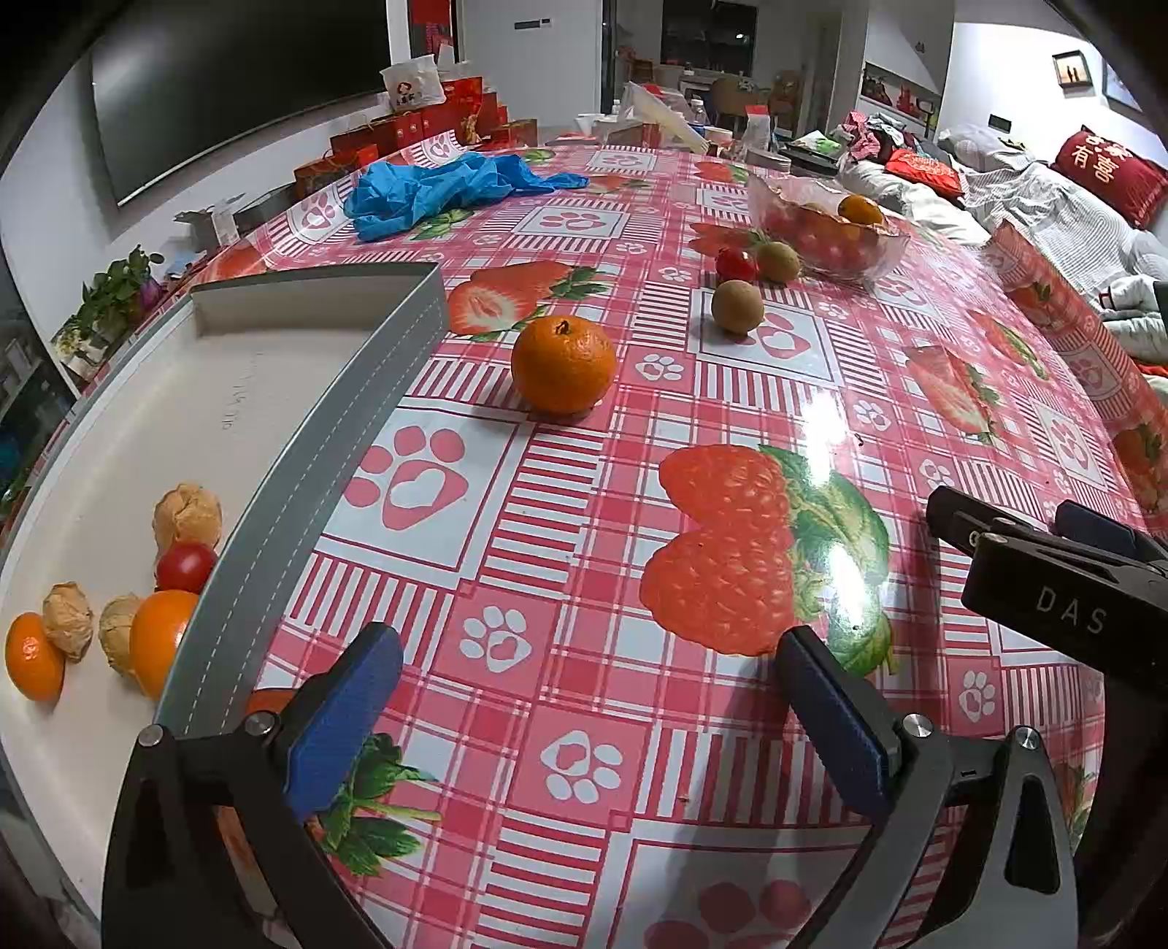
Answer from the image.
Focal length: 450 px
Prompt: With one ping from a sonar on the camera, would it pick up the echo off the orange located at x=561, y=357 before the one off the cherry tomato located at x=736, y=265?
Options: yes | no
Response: yes

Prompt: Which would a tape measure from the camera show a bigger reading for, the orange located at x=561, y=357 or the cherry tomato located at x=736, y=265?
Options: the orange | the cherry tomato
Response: the cherry tomato

